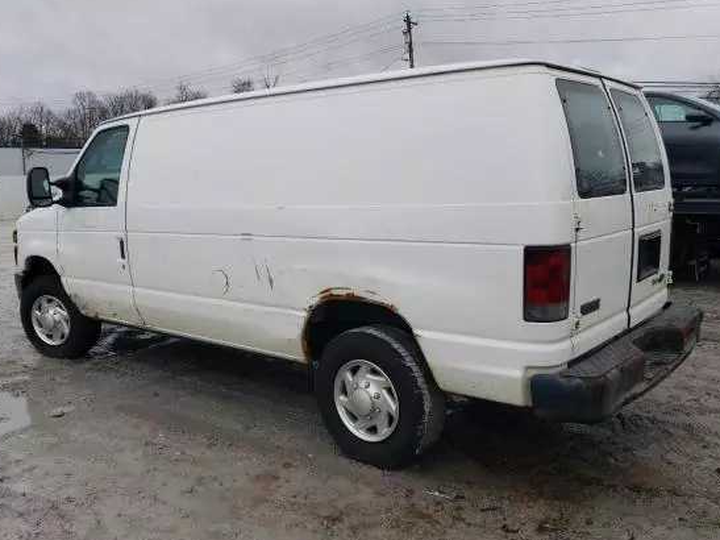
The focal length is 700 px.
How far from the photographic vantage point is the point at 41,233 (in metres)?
6.20

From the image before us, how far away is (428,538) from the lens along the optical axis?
3.32 meters

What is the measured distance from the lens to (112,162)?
5.54 meters

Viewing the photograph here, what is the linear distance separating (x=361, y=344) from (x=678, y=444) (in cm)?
209

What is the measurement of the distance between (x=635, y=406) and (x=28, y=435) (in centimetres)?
420

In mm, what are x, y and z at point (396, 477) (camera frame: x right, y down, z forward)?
(207, 1167, 3946)

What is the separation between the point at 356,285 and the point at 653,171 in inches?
81.0

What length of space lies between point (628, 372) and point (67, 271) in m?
4.57

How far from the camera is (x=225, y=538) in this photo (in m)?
3.33

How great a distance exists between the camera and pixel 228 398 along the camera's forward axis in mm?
5357

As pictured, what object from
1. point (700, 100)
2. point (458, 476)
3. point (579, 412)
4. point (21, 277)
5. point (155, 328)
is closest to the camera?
point (579, 412)

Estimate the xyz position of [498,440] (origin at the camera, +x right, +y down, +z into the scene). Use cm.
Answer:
(88, 108, 447)

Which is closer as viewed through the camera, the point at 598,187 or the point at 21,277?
the point at 598,187

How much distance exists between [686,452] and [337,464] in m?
2.08

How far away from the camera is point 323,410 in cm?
425

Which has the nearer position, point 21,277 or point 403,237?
point 403,237

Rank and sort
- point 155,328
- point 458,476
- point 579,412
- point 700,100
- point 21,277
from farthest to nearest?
point 700,100 > point 21,277 > point 155,328 > point 458,476 > point 579,412

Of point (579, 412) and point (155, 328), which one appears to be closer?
point (579, 412)

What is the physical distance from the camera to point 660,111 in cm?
963

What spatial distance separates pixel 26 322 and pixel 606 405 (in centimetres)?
540

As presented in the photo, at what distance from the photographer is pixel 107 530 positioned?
3409mm

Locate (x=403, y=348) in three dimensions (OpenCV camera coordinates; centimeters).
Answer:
(23, 43, 382)

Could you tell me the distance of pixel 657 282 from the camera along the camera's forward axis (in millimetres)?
4513
